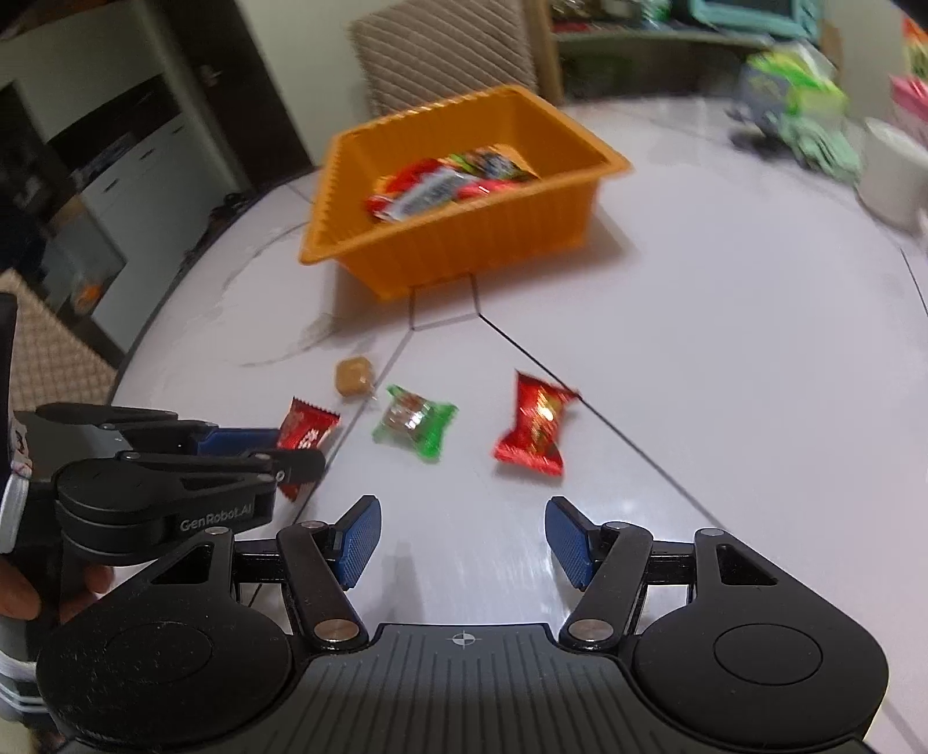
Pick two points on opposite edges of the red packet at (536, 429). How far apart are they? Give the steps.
Physical size ≈ 4.1 cm
Opposite edges: (526, 467), (550, 384)
Size in pixels = √((550 - 526)² + (467 - 384)²) = 86 px
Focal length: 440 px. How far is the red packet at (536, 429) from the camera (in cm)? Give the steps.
Distance = focal length × physical size / size in pixels = 440 × 4.1 / 86 = 21.0 cm
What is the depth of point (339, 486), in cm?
22.7
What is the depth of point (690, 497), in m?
0.178
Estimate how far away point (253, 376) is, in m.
0.298
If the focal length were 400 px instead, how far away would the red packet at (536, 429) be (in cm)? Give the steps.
Distance = focal length × physical size / size in pixels = 400 × 4.1 / 86 = 19.1 cm
